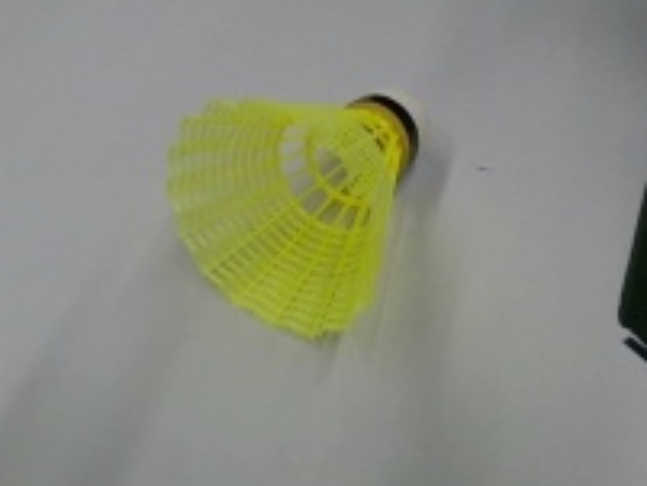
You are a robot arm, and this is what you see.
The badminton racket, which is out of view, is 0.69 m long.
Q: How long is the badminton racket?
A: 0.69 m
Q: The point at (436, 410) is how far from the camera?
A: approx. 17.5 cm
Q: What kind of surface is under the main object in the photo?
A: The main object is lying on a plain, light grey surface.
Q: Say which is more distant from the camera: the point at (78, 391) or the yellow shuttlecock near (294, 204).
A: the yellow shuttlecock near (294, 204)
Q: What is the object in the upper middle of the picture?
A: It is a yellow shuttlecock with a white tip and a dark band.
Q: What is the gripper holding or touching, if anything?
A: The gripper isn't seen holding or touching anything.
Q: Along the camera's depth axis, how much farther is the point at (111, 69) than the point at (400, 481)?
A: approx. 11.0 cm
